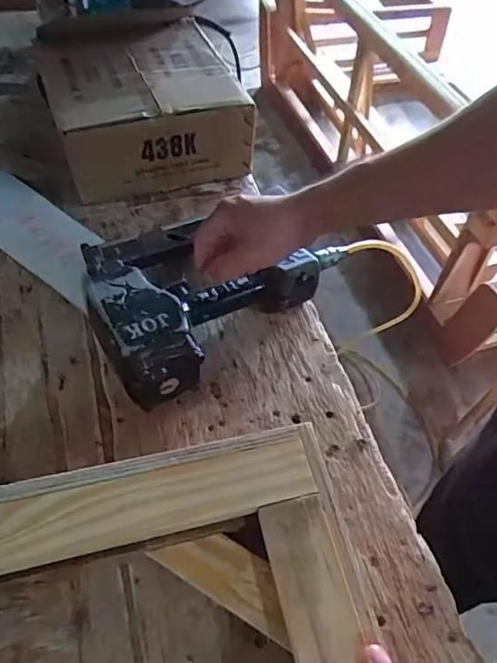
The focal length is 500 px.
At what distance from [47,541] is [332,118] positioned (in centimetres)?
210.3

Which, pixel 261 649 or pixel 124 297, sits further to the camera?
pixel 124 297

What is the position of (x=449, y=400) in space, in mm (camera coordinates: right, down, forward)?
(565, 193, 1403)

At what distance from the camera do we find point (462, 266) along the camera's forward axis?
4.644 feet

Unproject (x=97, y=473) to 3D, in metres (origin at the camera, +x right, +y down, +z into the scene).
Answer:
(-0.108, 0.101, 0.353)

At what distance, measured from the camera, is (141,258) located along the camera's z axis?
0.542 metres

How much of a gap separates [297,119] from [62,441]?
1.896 meters

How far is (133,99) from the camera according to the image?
58.8cm

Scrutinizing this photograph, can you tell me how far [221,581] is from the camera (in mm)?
374

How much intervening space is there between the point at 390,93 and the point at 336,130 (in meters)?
0.370

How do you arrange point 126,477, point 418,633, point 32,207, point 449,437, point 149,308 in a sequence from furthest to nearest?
point 449,437 → point 32,207 → point 149,308 → point 418,633 → point 126,477

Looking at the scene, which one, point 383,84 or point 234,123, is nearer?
point 234,123

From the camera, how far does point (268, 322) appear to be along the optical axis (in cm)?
56.2

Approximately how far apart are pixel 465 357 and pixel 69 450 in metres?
1.217

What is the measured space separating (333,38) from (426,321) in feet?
5.496

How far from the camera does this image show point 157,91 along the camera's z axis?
60.9 centimetres

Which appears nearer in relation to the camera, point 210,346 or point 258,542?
point 258,542

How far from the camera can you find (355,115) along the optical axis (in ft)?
5.415

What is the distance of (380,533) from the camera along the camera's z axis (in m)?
0.433

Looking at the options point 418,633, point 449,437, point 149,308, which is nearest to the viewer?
point 418,633

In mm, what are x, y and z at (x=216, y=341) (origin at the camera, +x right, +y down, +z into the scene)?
(-35, 11, 540)

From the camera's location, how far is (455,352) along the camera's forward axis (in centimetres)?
139.9

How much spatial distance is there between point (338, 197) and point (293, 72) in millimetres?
1958
